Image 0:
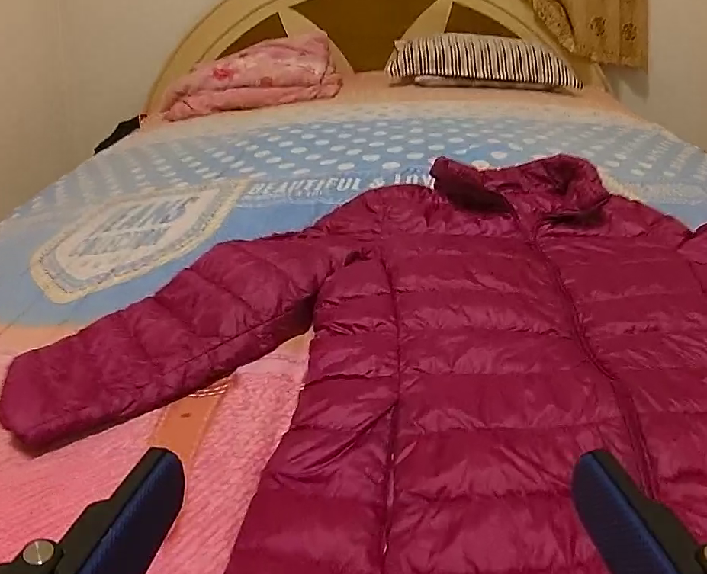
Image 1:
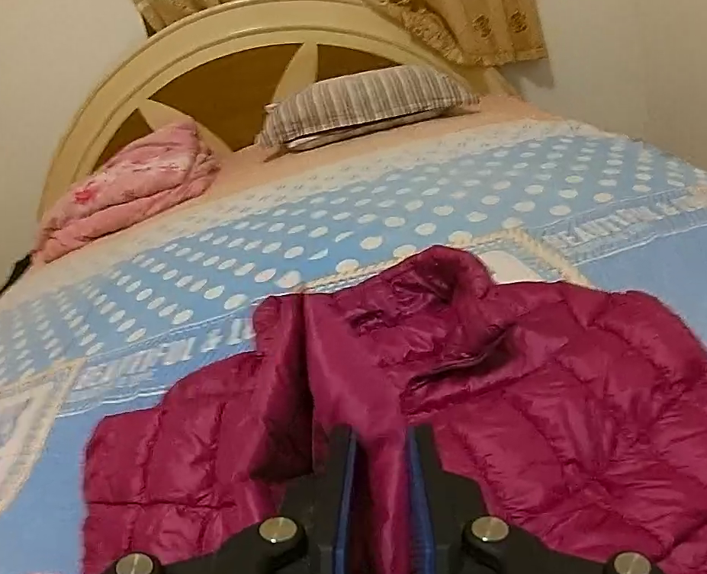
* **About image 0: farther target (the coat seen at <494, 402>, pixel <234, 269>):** pixel <234, 269>
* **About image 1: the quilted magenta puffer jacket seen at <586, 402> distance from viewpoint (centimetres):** 26.0
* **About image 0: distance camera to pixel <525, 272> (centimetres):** 39.5
